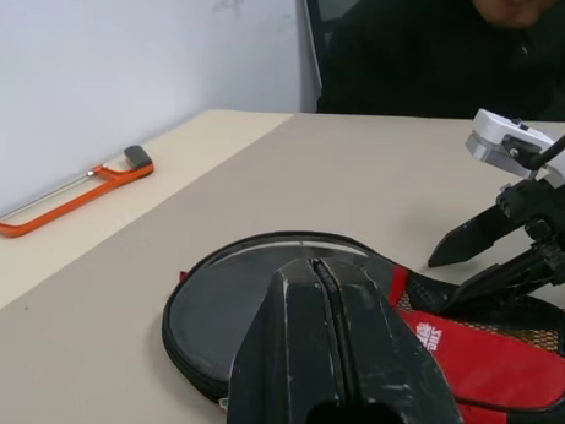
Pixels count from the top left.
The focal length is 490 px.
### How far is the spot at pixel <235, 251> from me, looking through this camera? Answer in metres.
Looks like 0.423 metres.

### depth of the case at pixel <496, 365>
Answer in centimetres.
26.9 centimetres, roughly.

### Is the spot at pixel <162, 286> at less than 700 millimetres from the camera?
Yes.

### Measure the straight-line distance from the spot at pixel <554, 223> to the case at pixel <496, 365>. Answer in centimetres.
I get 9.1 centimetres.

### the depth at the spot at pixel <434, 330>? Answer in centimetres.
That's 29.6 centimetres.

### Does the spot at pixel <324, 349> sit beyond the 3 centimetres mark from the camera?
Yes.

